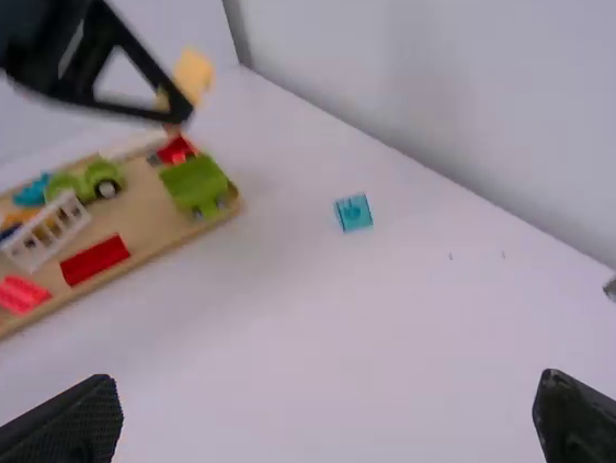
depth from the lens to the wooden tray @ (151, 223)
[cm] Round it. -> 51 centimetres
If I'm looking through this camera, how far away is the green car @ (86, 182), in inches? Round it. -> 22 inches
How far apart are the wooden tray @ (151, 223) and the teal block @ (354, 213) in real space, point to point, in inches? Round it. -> 9 inches
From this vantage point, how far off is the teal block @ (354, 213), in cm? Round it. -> 45 centimetres
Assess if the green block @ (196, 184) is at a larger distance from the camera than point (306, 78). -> nope
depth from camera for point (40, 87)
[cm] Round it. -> 23 centimetres
